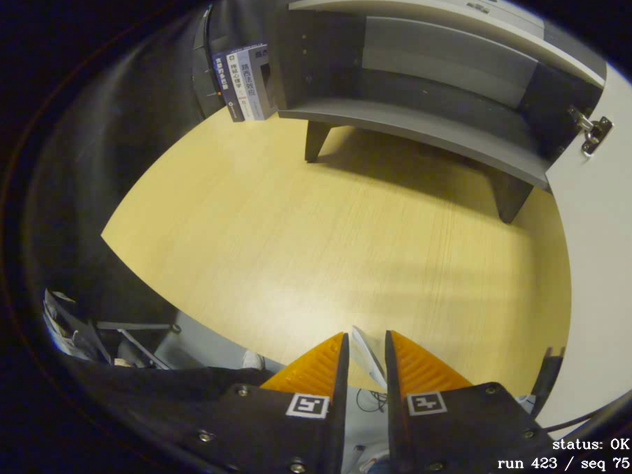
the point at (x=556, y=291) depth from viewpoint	19.5 cm
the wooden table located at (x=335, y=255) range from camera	27.5 cm
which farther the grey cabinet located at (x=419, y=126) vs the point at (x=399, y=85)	the point at (x=399, y=85)
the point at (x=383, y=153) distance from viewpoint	35.6 cm
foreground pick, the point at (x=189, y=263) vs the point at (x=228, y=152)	the point at (x=189, y=263)
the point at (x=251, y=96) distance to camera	41.1 cm
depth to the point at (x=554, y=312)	18.0 cm
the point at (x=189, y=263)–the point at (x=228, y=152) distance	26.1 cm
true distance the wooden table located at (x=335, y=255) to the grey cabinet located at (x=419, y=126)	19.7 cm
